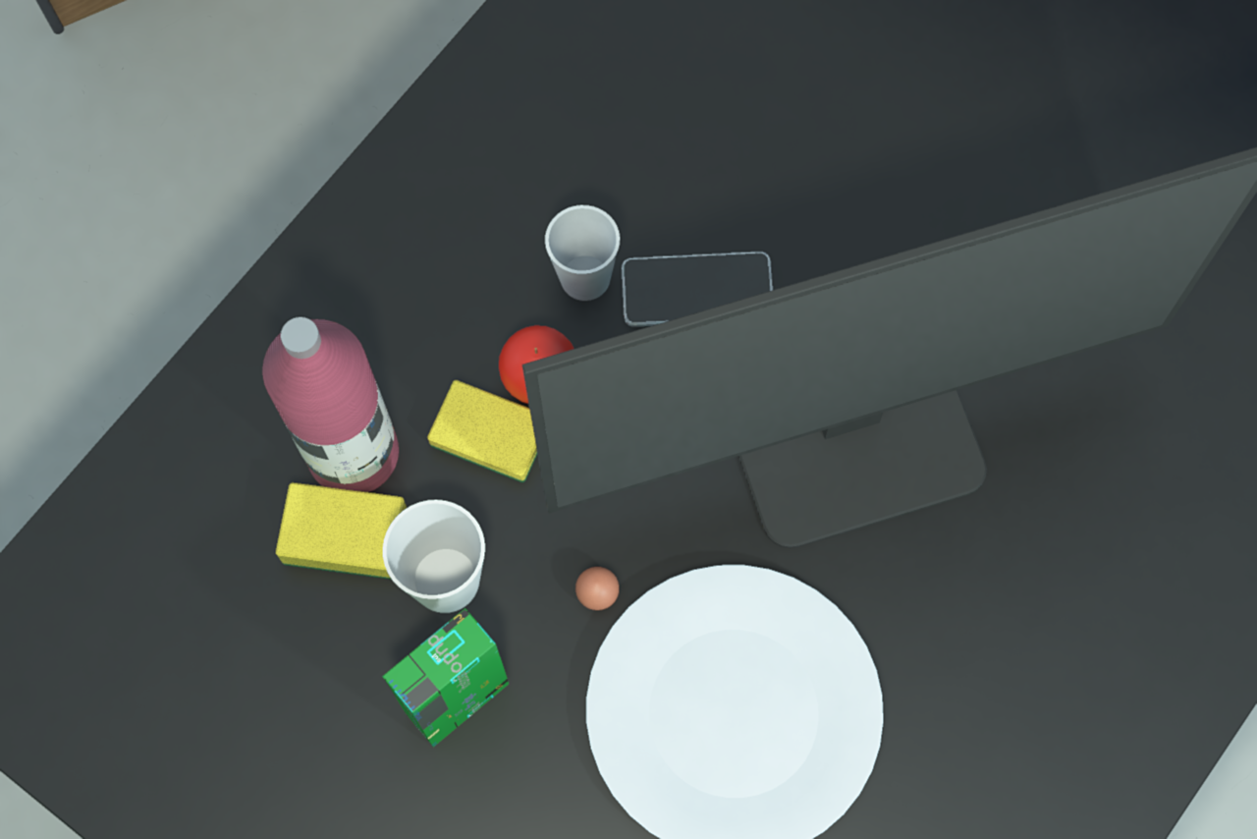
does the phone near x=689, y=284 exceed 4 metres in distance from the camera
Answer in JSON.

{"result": false}

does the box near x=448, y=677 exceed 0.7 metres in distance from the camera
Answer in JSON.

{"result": true}

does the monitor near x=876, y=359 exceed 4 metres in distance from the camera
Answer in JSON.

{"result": false}

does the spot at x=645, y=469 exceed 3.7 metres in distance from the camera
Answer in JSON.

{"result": false}

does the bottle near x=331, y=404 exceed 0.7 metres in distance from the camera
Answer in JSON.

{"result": true}

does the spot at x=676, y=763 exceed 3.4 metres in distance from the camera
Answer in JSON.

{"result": false}

